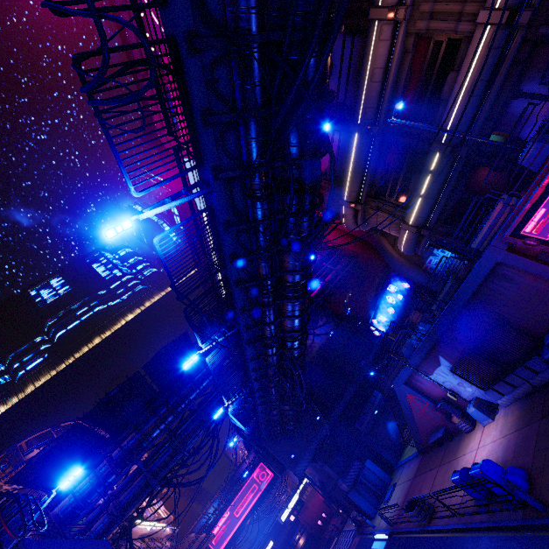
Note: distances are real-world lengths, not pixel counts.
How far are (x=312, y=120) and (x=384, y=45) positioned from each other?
9693mm

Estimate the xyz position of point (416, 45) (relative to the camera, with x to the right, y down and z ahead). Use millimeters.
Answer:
(6895, -11154, 13610)

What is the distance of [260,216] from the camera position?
9818mm

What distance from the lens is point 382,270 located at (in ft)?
107

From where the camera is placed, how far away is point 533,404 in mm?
12204

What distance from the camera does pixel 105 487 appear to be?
19370mm

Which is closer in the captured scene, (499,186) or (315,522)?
(499,186)

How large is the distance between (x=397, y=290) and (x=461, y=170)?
18.7 metres

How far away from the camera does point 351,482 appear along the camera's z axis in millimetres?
28704

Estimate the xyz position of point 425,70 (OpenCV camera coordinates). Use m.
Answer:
(7.56, -10.19, 13.99)

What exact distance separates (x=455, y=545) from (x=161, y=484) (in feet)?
58.8

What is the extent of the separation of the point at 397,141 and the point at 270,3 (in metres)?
12.5

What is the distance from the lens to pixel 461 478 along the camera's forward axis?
11.9 metres

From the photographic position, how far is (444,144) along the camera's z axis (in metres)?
14.2

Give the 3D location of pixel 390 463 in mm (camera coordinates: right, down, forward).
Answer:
(12264, 20108, 30014)

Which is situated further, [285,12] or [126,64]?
[285,12]

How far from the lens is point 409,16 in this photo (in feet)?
41.6

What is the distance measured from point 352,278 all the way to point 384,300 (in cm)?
487

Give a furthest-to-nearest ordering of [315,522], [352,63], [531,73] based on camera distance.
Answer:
[315,522], [352,63], [531,73]

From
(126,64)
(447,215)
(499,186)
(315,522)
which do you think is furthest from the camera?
(315,522)

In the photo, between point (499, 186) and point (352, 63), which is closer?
point (499, 186)

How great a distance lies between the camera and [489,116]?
1338 cm

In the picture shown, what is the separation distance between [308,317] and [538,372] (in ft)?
34.5
